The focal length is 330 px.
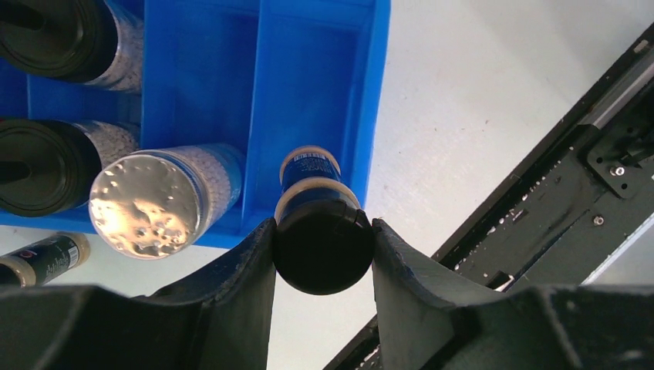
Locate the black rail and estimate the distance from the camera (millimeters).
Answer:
(555, 177), 338 millimeters

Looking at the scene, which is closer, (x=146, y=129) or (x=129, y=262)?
(x=146, y=129)

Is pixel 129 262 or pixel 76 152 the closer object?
pixel 76 152

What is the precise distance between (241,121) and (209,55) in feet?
0.21

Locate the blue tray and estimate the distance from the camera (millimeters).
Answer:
(200, 85), 303 millimeters

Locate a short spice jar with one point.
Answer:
(320, 255)

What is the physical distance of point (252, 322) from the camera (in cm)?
9.2

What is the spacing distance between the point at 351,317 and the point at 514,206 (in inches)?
8.13

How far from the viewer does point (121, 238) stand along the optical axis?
0.563ft

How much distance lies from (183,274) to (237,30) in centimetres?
24.4

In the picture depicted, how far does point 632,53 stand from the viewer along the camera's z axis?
0.32 meters

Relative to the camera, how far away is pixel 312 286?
5.14 inches

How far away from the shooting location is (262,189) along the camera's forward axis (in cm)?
32.1

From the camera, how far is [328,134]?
31.8 centimetres

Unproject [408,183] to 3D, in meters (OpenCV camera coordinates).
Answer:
(0.080, -0.002, 0.333)

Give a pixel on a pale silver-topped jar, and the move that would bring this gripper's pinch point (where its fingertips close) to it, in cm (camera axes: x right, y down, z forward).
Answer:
(150, 203), offset (-9.0, -0.9, 1.9)

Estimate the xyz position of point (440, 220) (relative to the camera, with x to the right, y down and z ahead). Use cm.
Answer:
(11.6, 3.6, 34.1)

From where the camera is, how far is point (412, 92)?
0.32 meters

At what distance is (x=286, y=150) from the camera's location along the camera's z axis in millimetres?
318

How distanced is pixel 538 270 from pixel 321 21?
334 millimetres

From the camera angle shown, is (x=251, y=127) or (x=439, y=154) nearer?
(x=251, y=127)
